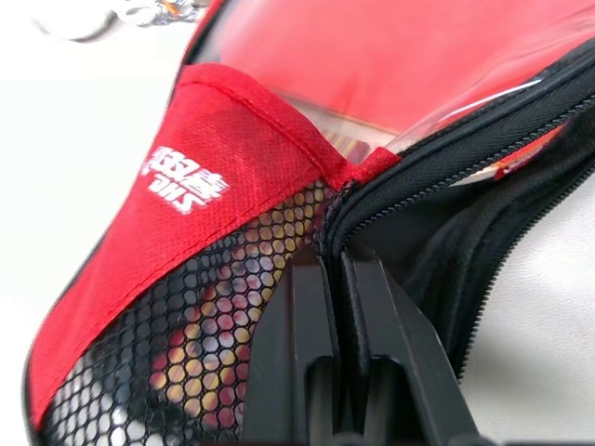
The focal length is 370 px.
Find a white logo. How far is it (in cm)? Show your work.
Pixel: (187, 185)
Edges: (168, 201), (195, 162)
Size in the image = √((195 - 168)² + (201 - 162)²) = 47 px
Physical size ≈ 1.4 cm
Depth = focal length · physical size / size in the image = 370 · 1.4 / 47 = 11.0 cm
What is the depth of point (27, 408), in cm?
10.2
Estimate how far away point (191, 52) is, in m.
0.184
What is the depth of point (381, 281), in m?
0.073
